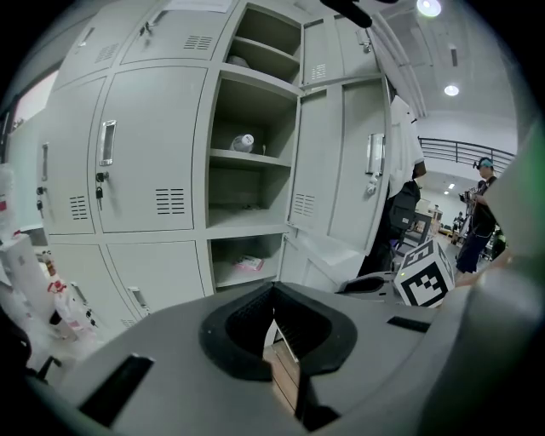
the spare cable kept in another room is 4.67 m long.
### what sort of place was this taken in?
it's an indoor room with grey storage units along one side and lights on the ceiling.

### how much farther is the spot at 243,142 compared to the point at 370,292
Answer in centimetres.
16 cm

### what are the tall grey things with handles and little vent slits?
they're metal lockers or storage cabinets.

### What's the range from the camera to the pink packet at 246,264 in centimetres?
56 cm

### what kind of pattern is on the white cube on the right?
black and white square marker pattern

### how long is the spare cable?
the spare cable is 4.67 m long.

